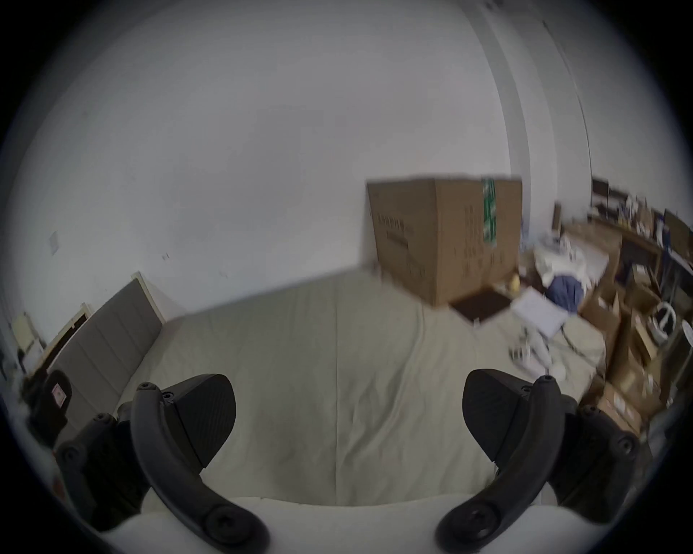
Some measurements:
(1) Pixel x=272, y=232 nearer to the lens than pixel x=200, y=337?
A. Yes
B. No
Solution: B.
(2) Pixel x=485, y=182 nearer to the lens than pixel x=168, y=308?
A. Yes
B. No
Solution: A.
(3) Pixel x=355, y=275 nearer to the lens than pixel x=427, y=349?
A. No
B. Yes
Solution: A.
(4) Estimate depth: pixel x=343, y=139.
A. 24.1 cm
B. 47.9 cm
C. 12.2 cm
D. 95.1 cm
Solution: D.
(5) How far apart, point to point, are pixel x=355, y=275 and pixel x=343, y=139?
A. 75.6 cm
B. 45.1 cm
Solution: A.
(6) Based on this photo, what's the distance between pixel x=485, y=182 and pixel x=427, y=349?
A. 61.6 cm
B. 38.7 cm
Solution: A.
